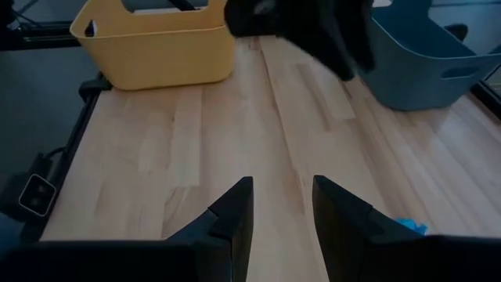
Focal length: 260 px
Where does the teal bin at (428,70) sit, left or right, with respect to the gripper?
right
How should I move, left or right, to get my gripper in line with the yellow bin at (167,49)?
left
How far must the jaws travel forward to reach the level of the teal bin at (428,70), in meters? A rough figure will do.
0.30
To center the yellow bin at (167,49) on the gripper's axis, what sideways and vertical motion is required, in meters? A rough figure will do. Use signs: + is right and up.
[-0.15, 0.05]
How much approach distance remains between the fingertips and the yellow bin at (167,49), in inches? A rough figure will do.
14
